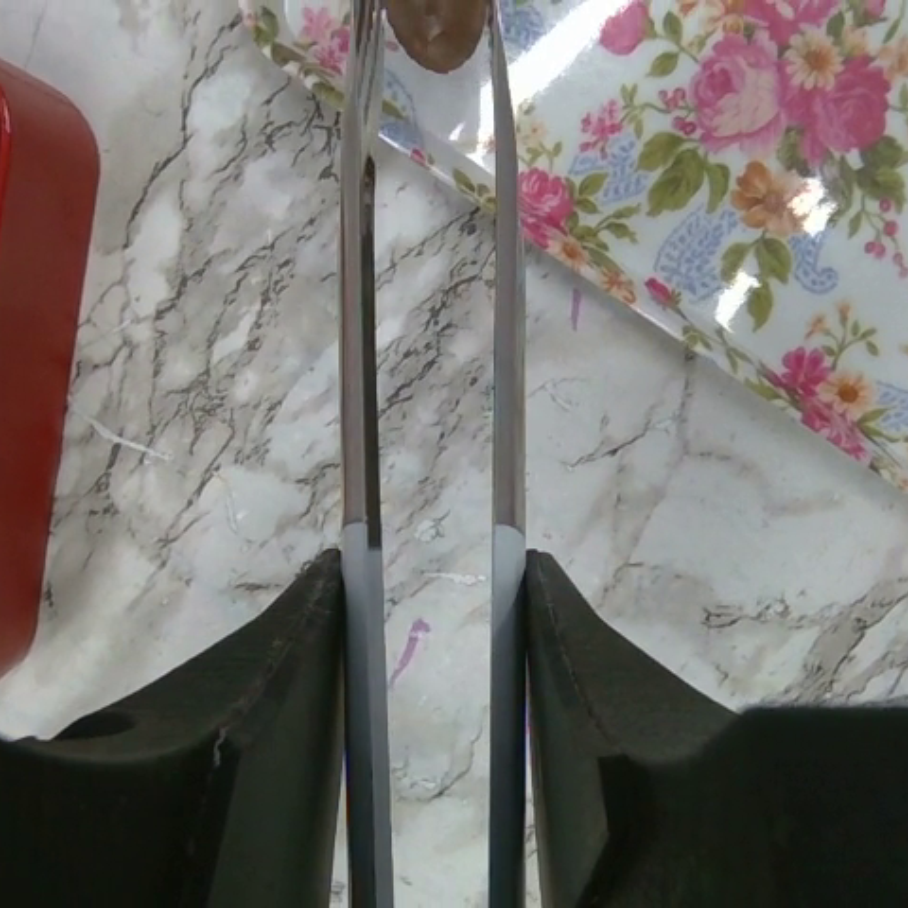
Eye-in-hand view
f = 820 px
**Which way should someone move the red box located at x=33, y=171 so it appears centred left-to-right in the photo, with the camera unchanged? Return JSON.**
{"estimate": "right"}

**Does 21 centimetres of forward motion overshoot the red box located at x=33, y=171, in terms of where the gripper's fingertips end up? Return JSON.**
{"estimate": true}

